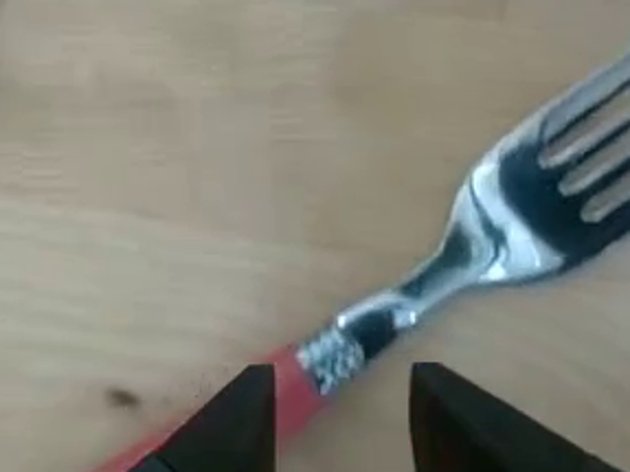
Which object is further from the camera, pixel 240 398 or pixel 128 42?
pixel 128 42

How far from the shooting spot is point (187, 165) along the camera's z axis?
13.6 cm

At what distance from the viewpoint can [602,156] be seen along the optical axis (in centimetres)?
13.4

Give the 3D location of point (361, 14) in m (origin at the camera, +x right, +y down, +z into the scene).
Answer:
(0.009, -0.043, 0.141)

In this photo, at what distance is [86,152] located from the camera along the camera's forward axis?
0.451 feet

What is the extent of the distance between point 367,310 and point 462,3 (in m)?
0.062

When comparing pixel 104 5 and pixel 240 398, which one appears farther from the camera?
pixel 104 5

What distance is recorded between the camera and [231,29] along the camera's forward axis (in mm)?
141

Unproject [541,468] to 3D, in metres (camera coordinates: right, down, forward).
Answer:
(0.022, 0.023, 0.071)

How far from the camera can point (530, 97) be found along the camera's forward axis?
13.7 cm

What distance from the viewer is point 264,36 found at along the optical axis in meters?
0.140

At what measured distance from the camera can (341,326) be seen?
12.4cm

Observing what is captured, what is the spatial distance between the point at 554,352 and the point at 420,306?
0.085 feet

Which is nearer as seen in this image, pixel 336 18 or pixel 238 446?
pixel 238 446

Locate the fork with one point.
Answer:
[530,220]

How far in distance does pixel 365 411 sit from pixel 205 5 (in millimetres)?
84

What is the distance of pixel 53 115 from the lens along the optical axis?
5.46 inches

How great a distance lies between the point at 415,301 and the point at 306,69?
4.9cm
